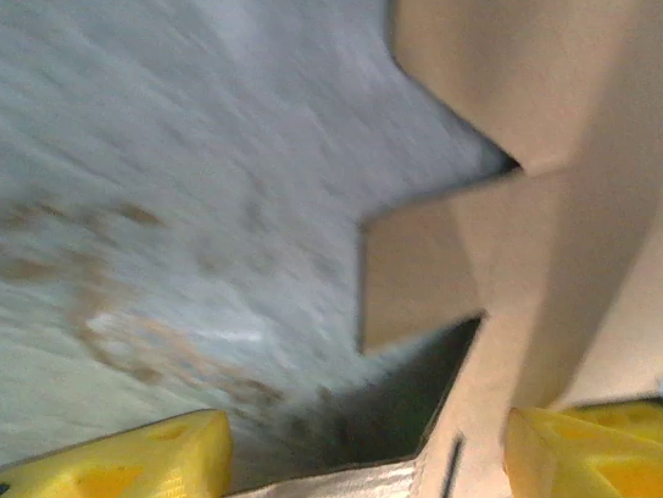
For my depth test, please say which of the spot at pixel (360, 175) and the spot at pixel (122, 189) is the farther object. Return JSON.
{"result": "spot at pixel (360, 175)"}
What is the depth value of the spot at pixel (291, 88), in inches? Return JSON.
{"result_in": 2.9}
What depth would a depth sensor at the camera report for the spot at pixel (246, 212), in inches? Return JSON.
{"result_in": 3.1}
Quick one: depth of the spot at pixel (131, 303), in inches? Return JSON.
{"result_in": 2.9}
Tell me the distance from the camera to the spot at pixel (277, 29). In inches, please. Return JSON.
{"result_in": 2.7}
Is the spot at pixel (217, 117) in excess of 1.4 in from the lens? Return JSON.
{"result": true}
